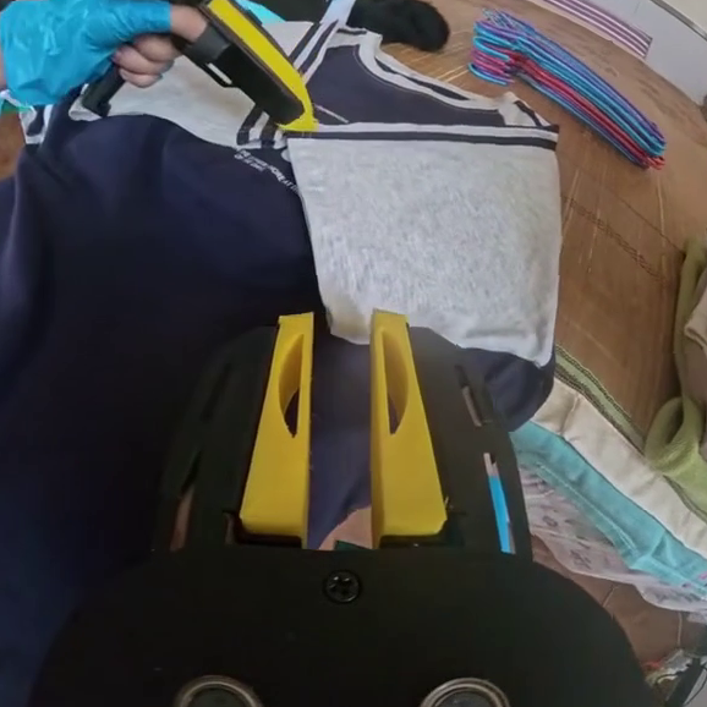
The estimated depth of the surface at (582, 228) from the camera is 40.8 centimetres.
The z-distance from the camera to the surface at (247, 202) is 32.0 centimetres.
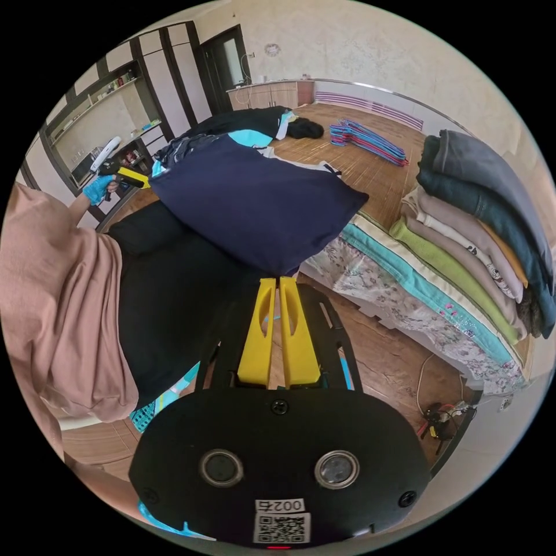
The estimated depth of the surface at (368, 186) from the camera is 56.2 centimetres.
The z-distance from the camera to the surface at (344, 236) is 53.1 centimetres.
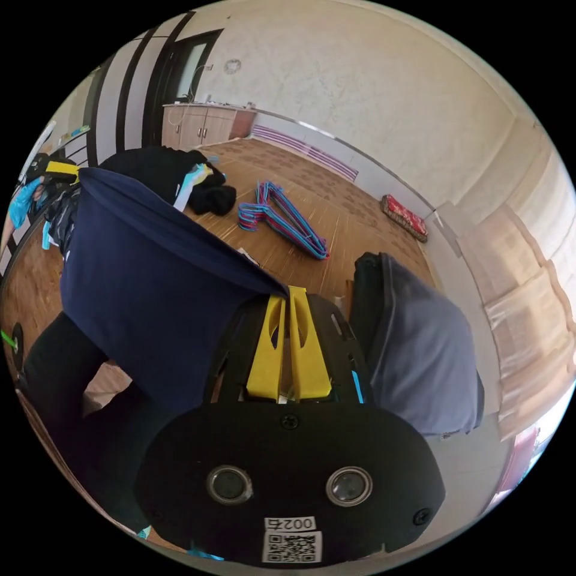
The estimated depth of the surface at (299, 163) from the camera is 191.3 centimetres.
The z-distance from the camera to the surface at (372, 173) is 207.8 centimetres.
